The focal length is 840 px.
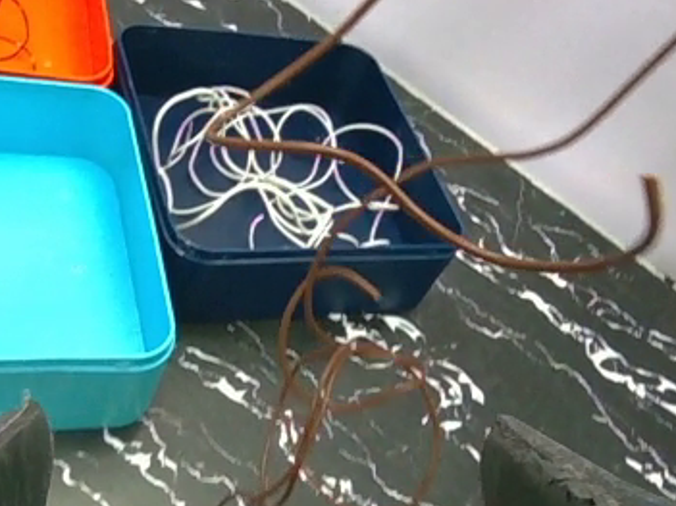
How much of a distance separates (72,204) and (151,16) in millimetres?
211

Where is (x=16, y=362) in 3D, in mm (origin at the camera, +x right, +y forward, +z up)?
(-135, 338, -46)

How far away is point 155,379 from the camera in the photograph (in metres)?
0.380

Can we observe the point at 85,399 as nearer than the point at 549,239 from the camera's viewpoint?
Yes

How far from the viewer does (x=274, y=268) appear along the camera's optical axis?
0.441 metres

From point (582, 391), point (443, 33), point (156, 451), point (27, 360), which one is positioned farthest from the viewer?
point (443, 33)

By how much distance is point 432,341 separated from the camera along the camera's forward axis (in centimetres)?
51.8

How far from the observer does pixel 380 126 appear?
22.69 inches

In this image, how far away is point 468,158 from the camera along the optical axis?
0.653 meters

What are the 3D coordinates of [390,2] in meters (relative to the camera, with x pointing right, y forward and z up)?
(0.041, 0.720, 0.206)

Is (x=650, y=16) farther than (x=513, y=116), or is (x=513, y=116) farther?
(x=513, y=116)

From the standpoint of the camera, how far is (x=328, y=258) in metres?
0.454

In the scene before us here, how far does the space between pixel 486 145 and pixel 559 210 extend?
0.084 m

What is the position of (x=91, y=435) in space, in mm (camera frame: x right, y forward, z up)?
(-120, 390, -89)

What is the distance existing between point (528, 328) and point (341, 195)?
15.2 centimetres

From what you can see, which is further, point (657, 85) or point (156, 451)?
point (657, 85)

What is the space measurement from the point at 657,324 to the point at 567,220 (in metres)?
0.103

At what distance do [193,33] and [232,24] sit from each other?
0.130 meters

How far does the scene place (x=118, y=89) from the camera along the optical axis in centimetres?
50.1

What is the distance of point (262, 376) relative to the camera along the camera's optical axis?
45.2 centimetres

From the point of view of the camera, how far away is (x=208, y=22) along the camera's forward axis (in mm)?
649

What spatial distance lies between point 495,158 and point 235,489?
37.3 cm

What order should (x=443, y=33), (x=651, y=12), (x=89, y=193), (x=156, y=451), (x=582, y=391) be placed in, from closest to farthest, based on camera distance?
(x=156, y=451)
(x=89, y=193)
(x=582, y=391)
(x=651, y=12)
(x=443, y=33)
